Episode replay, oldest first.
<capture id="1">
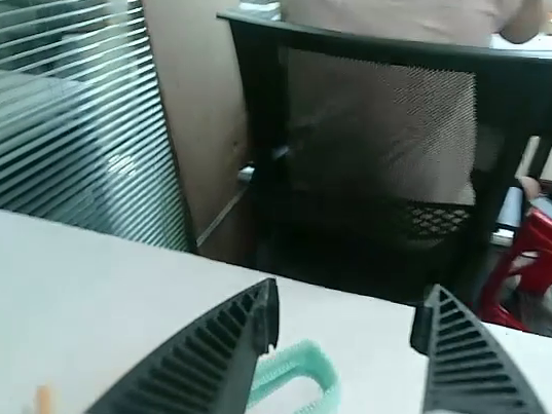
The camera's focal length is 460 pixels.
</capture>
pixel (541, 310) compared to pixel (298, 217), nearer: pixel (298, 217)
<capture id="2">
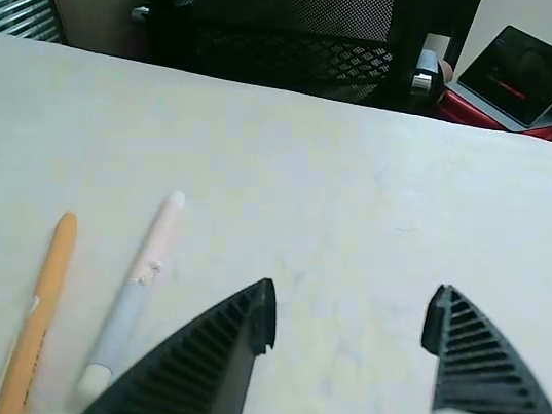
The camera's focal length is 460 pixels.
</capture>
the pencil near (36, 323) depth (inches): 8.9
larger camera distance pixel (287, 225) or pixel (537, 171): pixel (537, 171)
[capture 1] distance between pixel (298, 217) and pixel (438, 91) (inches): 12.1
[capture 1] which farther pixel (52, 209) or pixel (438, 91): pixel (52, 209)
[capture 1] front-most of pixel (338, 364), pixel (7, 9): pixel (338, 364)
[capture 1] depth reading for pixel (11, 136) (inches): 31.7
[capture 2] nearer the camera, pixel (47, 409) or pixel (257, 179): pixel (47, 409)
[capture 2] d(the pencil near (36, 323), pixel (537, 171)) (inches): 14.5
